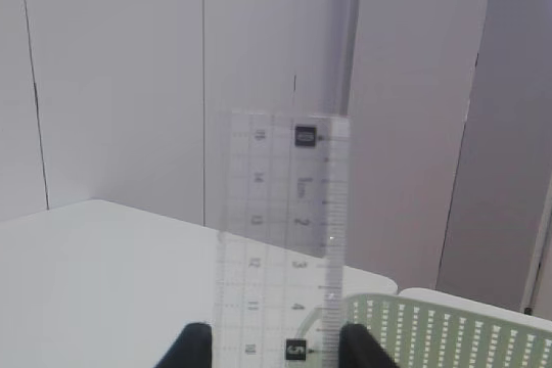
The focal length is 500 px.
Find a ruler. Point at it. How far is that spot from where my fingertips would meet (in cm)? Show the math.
Where the fingertips would meet: pixel (275, 360), depth ≈ 12.0 cm
Ruler: pixel (281, 235), depth ≈ 11.6 cm
Forward = object depth - fingertip depth = 11.6 - 12.0 = -0.4 cm
Right of the fingertips ≈ 0.1 cm
Down from the fingertips ≈ -3.0 cm
Straight-line distance = √(forward² + right² + down²) = √((-0.4)² + 0.1² + (-3.0)²) = 3.0 cm
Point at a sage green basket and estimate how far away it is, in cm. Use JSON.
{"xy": [467, 358], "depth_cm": 38.1}
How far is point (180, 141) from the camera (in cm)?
108.9
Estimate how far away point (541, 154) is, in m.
1.492
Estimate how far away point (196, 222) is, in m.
1.207
